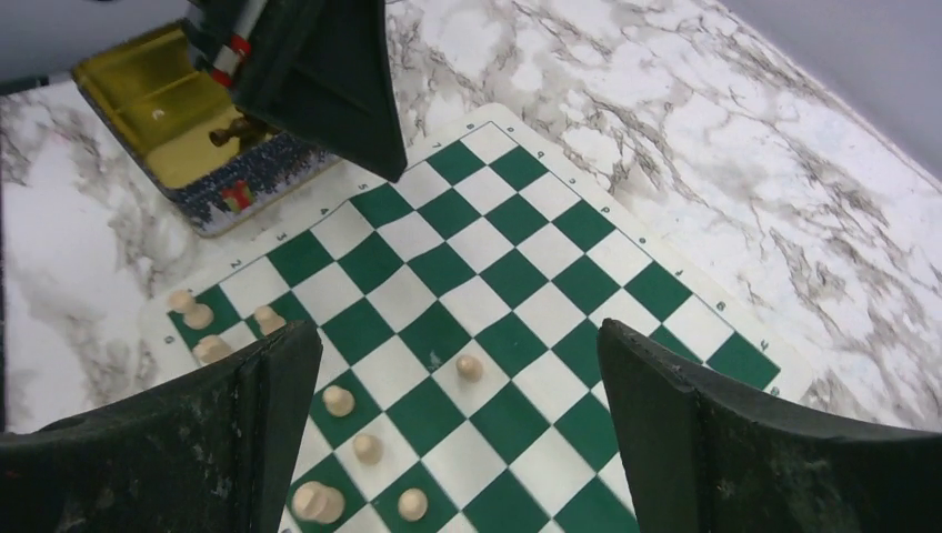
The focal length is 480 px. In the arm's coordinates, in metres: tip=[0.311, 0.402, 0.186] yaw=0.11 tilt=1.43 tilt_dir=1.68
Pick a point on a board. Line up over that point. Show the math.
Board: at (479, 260)
Going straight down, the gripper lands at: (450, 446)
Gap right in the image ≈ 0.017 m
Gap up in the image ≈ 0.131 m
Image right, in the arm's axes = (cos(yaw), sin(yaw)) = (cos(0.11), sin(0.11)) = (0.994, 0.110)
Image up, in the arm's axes = (-sin(yaw), cos(yaw)) = (-0.110, 0.994)
Move = gap right × image right + gap up × image up = 0.017 × (0.994, 0.110) + 0.131 × (-0.110, 0.994) = (0.002, 0.132) m
New position = tip + move = (0.311, 0.402) + (0.002, 0.132) = (0.313, 0.534) m
Distance to move = √(0.002² + 0.132²) = 0.132 m
Already lined up (within 0.02 m)? 0.132 ≥ 0.02, so no
